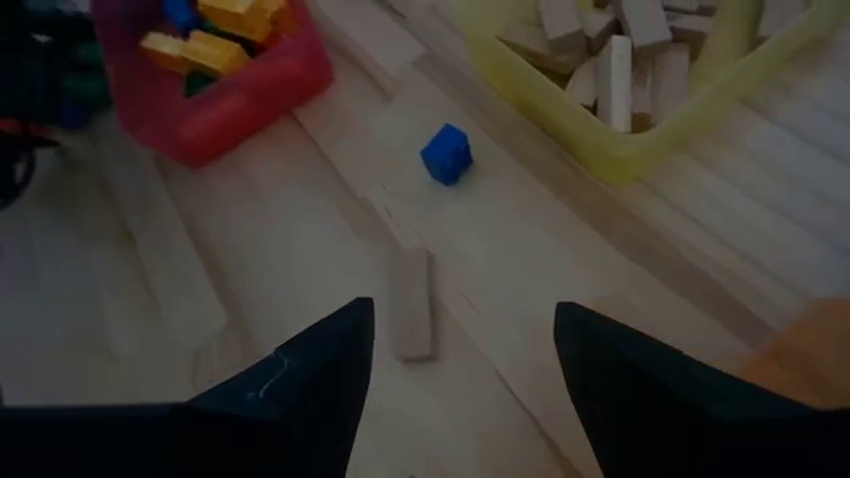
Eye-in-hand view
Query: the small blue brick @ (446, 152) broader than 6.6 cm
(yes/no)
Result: No
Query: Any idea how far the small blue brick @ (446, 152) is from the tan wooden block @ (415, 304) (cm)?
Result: 11 cm
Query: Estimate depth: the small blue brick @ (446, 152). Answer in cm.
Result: 31 cm
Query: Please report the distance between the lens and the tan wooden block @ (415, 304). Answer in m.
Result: 0.29 m
